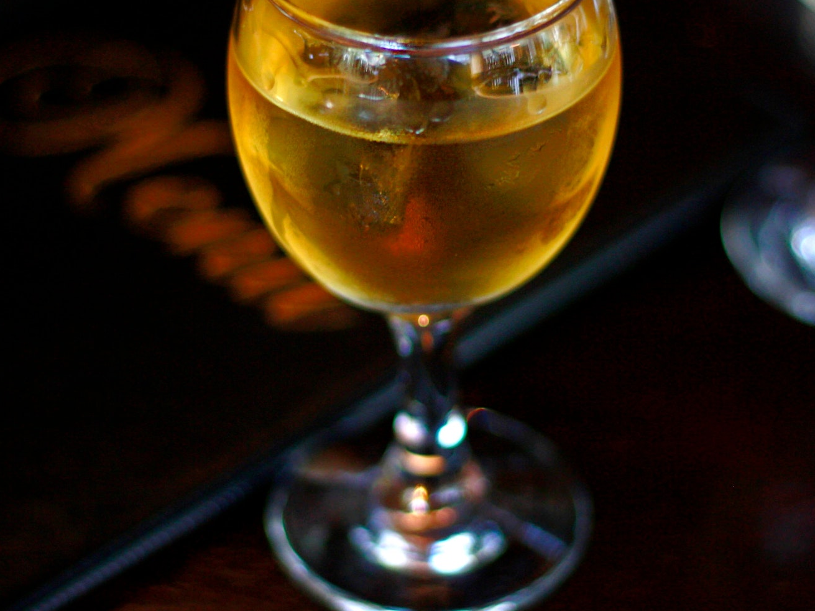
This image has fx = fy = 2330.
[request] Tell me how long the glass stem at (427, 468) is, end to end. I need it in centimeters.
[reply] 5.4 cm, roughly.
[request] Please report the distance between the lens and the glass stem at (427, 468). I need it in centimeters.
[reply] Its depth is about 48.4 cm.
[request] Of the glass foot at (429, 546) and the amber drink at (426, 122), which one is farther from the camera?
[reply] The glass foot, it's more distant.
